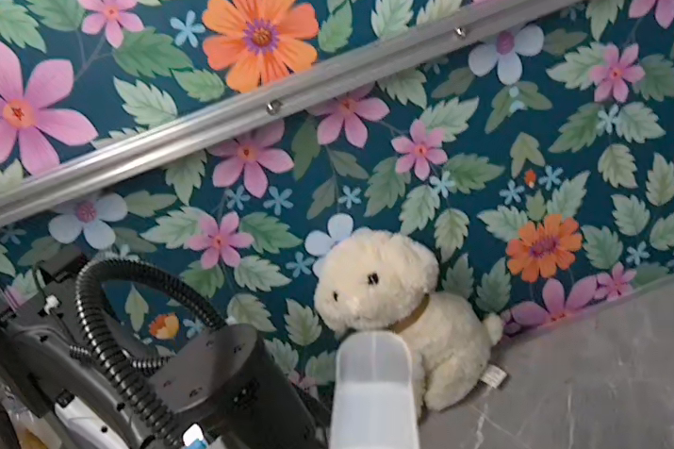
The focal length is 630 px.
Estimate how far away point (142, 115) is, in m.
0.664
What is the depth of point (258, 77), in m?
0.666
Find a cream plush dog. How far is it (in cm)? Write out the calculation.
Pixel: (379, 273)
Endpoints: (333, 248), (480, 375)
Apparent size = √((480 − 333)² + (375 − 248)²) = 194 px
Real size ≈ 22.7 cm
Distance from the camera = focal length × real size / apparent size = 630 × 22.7 / 194 = 73.7 cm
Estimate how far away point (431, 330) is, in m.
0.751
